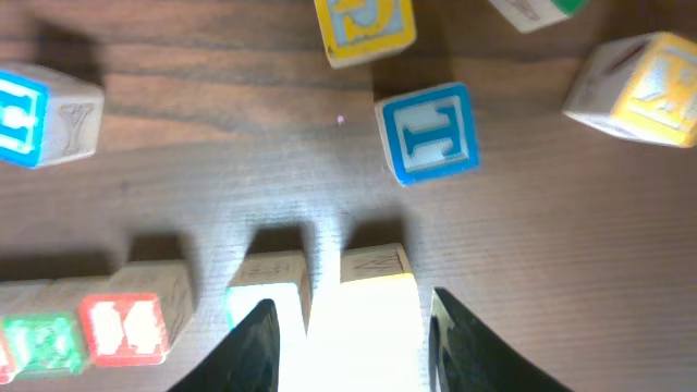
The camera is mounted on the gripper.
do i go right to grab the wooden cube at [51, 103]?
no
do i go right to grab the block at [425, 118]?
yes
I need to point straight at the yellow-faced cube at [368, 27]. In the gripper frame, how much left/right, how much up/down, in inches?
right 0.3, up 2.9
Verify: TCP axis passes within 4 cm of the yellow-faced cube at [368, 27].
no
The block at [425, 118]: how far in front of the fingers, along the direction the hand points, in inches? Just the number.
2.0
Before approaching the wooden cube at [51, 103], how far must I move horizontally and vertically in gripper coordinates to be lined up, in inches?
left 4.0, up 1.9
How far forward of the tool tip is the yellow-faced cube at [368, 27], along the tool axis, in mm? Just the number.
55
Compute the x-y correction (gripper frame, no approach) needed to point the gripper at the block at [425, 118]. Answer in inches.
right 1.1, up 1.8
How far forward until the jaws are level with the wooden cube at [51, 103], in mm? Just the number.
52
